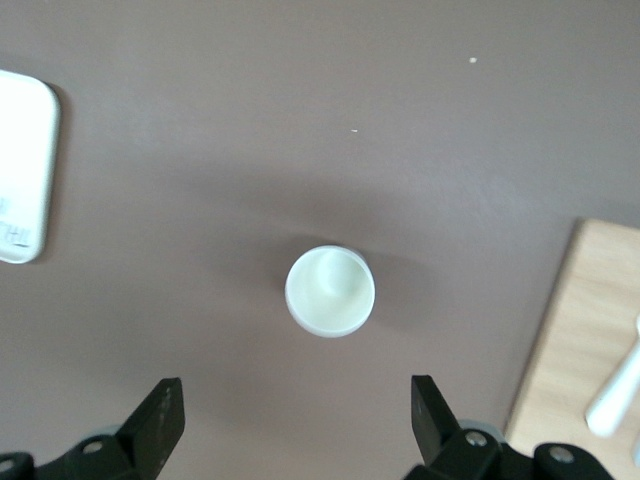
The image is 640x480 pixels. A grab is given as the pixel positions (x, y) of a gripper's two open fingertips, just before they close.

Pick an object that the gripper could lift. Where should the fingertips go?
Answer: [[300, 254], [375, 304]]

